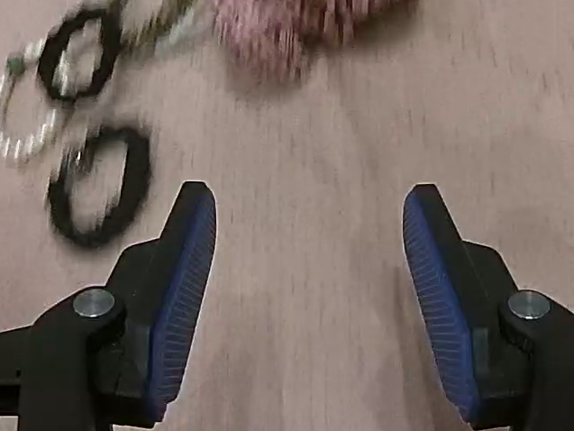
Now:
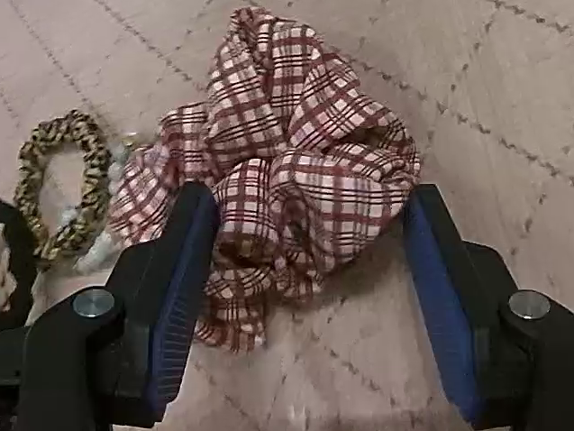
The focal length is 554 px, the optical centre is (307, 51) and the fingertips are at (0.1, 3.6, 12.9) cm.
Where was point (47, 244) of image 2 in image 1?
[131, 36]
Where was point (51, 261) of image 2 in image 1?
[136, 45]
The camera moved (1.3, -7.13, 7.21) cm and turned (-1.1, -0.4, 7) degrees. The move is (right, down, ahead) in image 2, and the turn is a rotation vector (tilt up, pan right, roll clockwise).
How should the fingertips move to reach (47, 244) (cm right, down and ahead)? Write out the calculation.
In image 1: (131, 36)
Lens distortion: too large to triangulate
Estimated depth ~ 17.5 cm
Right of the camera ~ -9.4 cm
Down from the camera ~ 7.0 cm
Offset = (right, down, depth) - fingertips = (-9.4, 7.0, 17.5) - (0.1, 3.6, 12.9) = (-9.5, 3.4, 4.6) cm
If I closed now, would that point be between the fingertips? no
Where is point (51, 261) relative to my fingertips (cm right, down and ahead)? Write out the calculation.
In image 1: (136, 45)
Lens distortion: too large to triangulate
Estimated depth ~ 17.2 cm
Right of the camera ~ -9.1 cm
Down from the camera ~ 7.5 cm
Offset = (right, down, depth) - fingertips = (-9.1, 7.5, 17.2) - (0.1, 3.6, 12.9) = (-9.2, 3.9, 4.3) cm
If I closed now, would that point be between the fingertips? no
